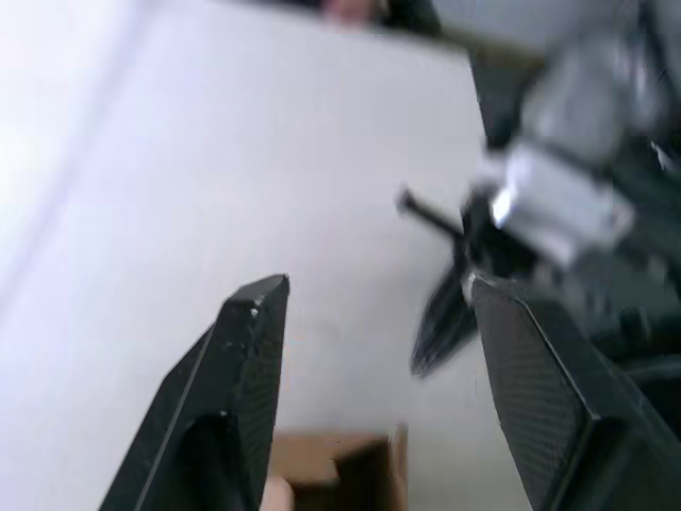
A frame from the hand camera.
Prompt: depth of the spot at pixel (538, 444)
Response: 0.069 m

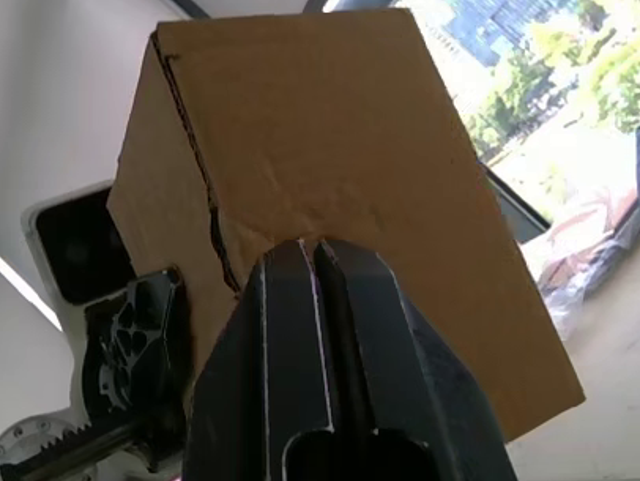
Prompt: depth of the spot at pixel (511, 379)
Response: 0.128 m

